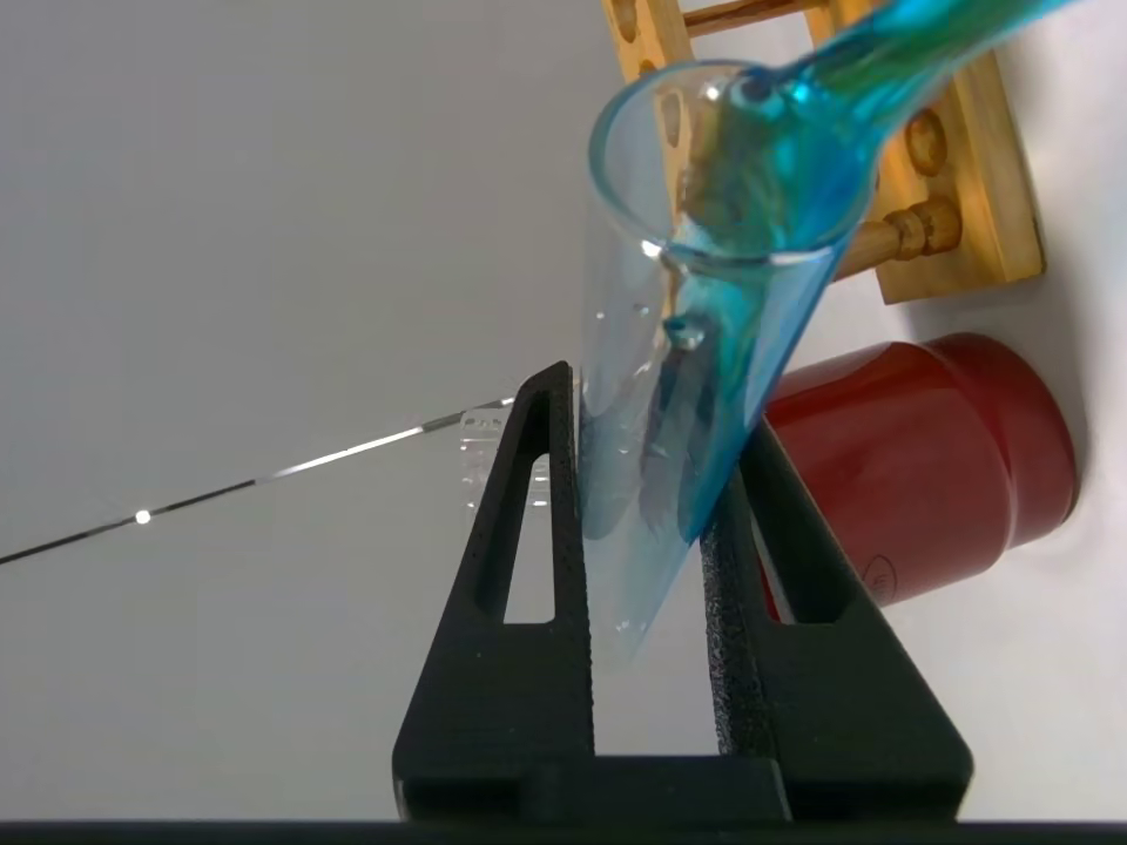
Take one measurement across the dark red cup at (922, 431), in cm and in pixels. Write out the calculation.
Actual size: about 7.3 cm
Endpoints: (875, 348), (996, 558)
Apparent size = sqrt((996 - 875)^2 + (558 - 348)^2) = 242 px
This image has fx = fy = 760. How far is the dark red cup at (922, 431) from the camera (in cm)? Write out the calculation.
Distance from the camera = focal length * actual size / apparent size = 760 * 7.3 / 242 = 22.9 cm
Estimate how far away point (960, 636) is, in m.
0.314
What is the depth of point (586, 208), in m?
0.408
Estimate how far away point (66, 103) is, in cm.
37.7
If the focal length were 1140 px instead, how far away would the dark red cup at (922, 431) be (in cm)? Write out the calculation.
Distance from the camera = focal length * actual size / apparent size = 1140 * 7.3 / 242 = 34.4 cm
